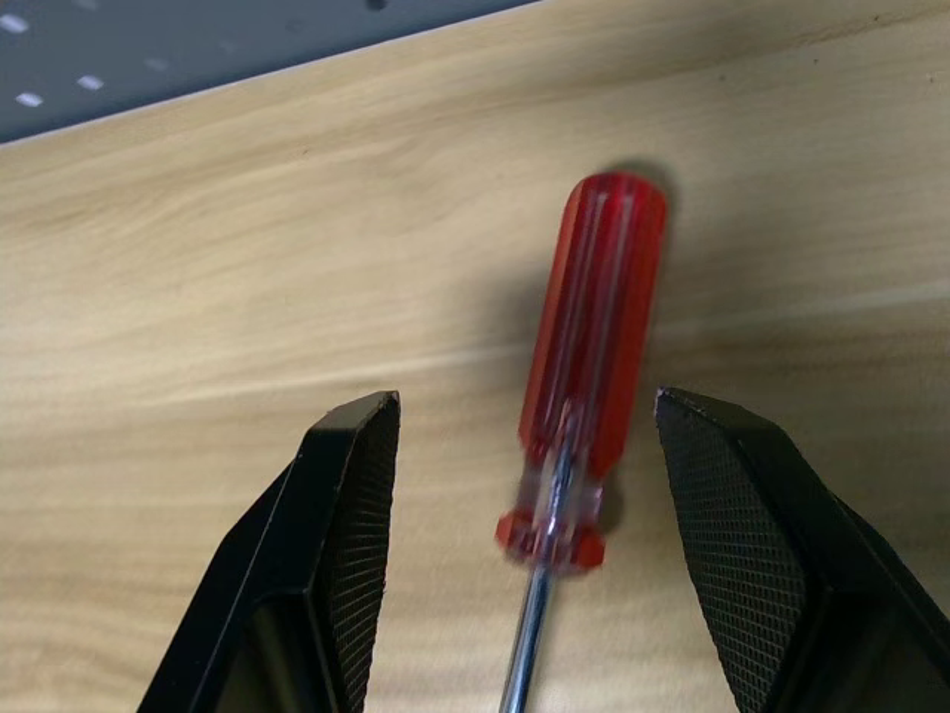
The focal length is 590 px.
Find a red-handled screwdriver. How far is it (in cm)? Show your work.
Location: (587, 373)
Endpoints: (520, 434), (621, 453)
Size in the image = √((621 − 520)² + (453 − 434)²) = 103 px
Real size ≈ 2.2 cm
Depth = focal length × real size ÷ size in the image = 590 × 2.2 ÷ 103 = 12.6 cm
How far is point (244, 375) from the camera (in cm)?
16.9
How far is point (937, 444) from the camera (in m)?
0.117
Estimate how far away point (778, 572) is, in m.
0.063
